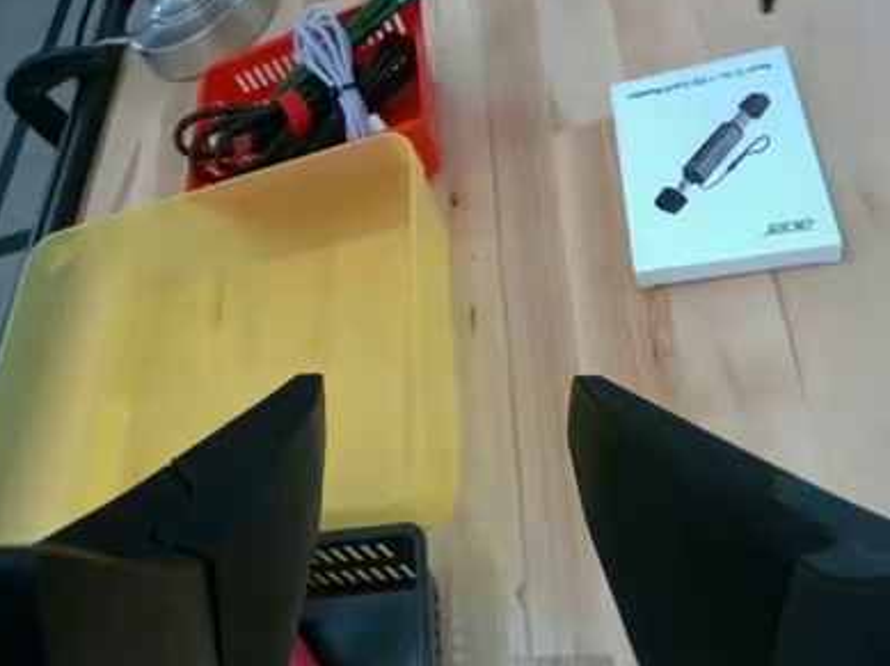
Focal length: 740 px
Query: Tell me the distance from the camera to the red basket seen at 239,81.
A: 23.9 centimeters
B: 49.0 centimeters
C: 100.4 centimeters
D: 11.6 centimeters
Result: B: 49.0 centimeters
Query: How much left-right adjustment before the fingers are lined up with the red basket?
A: right: 10.8 centimeters
B: left: 10.8 centimeters
Result: B: left: 10.8 centimeters
Query: Quick one: lateral offset from the jaws to the yellow bin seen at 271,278?
A: right: 8.0 centimeters
B: left: 8.0 centimeters
Result: B: left: 8.0 centimeters
Query: Should the TCP slide left or right to align with the white box seen at 753,220?
A: left
B: right
Result: B: right
Query: In the wrist-mounted camera's frame, is an up or a down shift needed to point at the red basket?
A: up
B: down
Result: A: up
